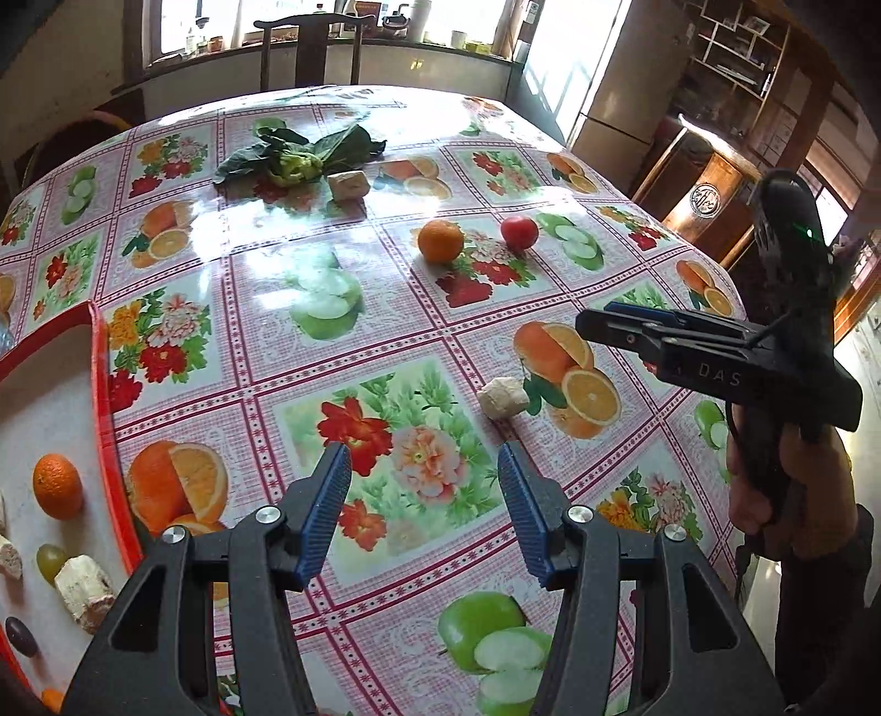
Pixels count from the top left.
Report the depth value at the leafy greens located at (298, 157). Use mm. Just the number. 250
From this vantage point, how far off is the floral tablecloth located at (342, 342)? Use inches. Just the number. 7.7
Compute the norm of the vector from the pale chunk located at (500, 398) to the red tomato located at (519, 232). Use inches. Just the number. 6.6
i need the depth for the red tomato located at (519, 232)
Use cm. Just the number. 26.7
